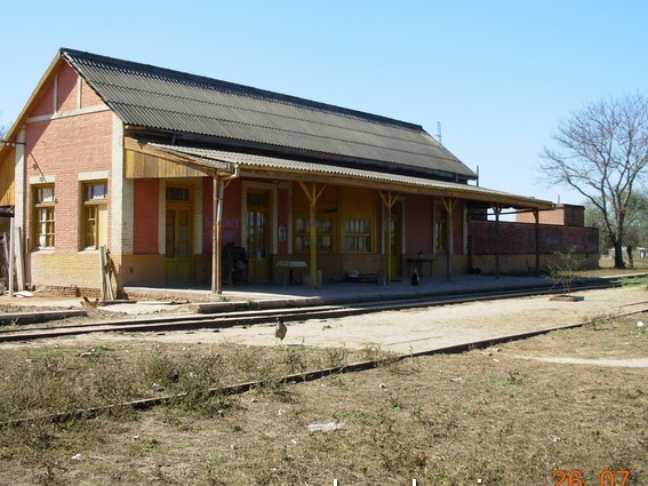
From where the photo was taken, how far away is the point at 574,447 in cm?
520

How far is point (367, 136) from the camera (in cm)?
2743

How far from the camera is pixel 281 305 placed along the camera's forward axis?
49.3ft

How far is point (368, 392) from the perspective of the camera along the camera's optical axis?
7.00 m

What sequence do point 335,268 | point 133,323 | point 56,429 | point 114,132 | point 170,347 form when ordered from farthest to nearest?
point 335,268
point 114,132
point 133,323
point 170,347
point 56,429

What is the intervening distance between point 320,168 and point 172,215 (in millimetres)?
3909

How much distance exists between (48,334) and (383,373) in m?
5.31

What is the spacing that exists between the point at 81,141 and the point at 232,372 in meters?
12.6

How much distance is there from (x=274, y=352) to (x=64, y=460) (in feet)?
14.9

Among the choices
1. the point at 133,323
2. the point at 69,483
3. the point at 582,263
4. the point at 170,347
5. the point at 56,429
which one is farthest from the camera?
the point at 582,263

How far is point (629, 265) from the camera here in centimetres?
4258

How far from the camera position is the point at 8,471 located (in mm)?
4592

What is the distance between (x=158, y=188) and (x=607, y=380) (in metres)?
12.8

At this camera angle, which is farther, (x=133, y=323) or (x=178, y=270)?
(x=178, y=270)

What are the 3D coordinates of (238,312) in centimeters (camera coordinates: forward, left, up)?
(1387, 161, -131)

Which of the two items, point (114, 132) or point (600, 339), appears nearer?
point (600, 339)

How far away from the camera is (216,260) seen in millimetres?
15187

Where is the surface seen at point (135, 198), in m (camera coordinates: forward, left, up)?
(17.51, 4.49, 1.06)

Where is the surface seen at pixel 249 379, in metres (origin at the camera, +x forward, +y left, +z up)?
(7.36, 0.74, -1.36)

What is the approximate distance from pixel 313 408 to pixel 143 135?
12.8 metres

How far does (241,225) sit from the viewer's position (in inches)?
773

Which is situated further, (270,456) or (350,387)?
(350,387)

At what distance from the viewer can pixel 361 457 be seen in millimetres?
4968
